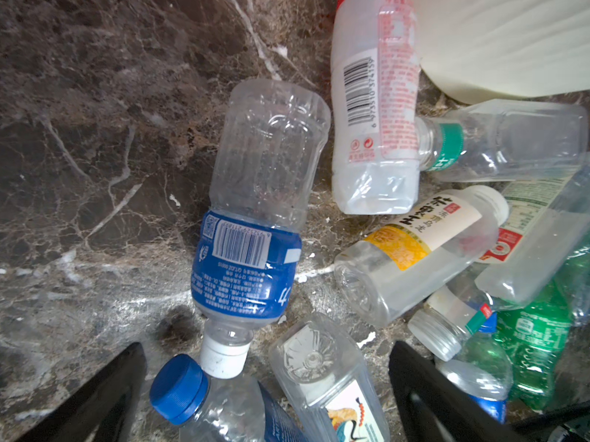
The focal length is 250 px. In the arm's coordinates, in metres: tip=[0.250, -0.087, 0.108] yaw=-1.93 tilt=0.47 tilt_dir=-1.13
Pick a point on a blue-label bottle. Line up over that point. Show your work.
Blue-label bottle: at (247, 263)
Going straight down, the gripper lands at: (243, 309)
Error right in the picture ≈ 0.003 m
Error up in the picture ≈ 0.023 m
Picture right, in the arm's axes = (cos(yaw), sin(yaw)) = (cos(-1.93), sin(-1.93)) = (-0.352, -0.936)
Picture up, in the arm's axes = (-sin(yaw), cos(yaw)) = (0.936, -0.352)
Move = error right × picture right + error up × picture up = 0.003 × (-0.352, -0.936) + 0.023 × (0.936, -0.352) = (0.020, -0.011) m
New position = tip + move = (0.250, -0.087) + (0.020, -0.011) = (0.270, -0.098) m
Length of the move = √(0.020² + (-0.011)²) = 0.023 m
Lined up before the move (within 0.02 m)? 0.023 ≥ 0.02, so no
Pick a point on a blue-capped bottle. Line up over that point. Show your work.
Blue-capped bottle: at (179, 389)
Going straight down, the gripper lands at: (243, 309)
Error right in the picture ≈ -0.035 m
Error up in the picture ≈ -0.050 m
Picture right, in the arm's axes = (cos(yaw), sin(yaw)) = (cos(-1.93), sin(-1.93)) = (-0.352, -0.936)
Picture up, in the arm's axes = (-sin(yaw), cos(yaw)) = (0.936, -0.352)
Move = error right × picture right + error up × picture up = -0.035 × (-0.352, -0.936) + (-0.050) × (0.936, -0.352) = (-0.034, 0.050) m
New position = tip + move = (0.250, -0.087) + (-0.034, 0.050) = (0.216, -0.037) m
Length of the move = √((-0.034)² + 0.050²) = 0.060 m
Lined up before the move (within 0.02 m)? 0.060 ≥ 0.02, so no
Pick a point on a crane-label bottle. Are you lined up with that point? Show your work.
Crane-label bottle: at (324, 378)
Going straight down, the gripper lands at: (243, 309)
Error right in the picture ≈ 0.055 m
Error up in the picture ≈ -0.058 m
Picture right, in the arm's axes = (cos(yaw), sin(yaw)) = (cos(-1.93), sin(-1.93)) = (-0.352, -0.936)
Picture up, in the arm's axes = (-sin(yaw), cos(yaw)) = (0.936, -0.352)
Move = error right × picture right + error up × picture up = 0.055 × (-0.352, -0.936) + (-0.058) × (0.936, -0.352) = (-0.074, -0.031) m
New position = tip + move = (0.250, -0.087) + (-0.074, -0.031) = (0.176, -0.118) m
Length of the move = √((-0.074)² + (-0.031)²) = 0.080 m
Lined up (within 0.02 m)? 0.080 ≥ 0.02, so no
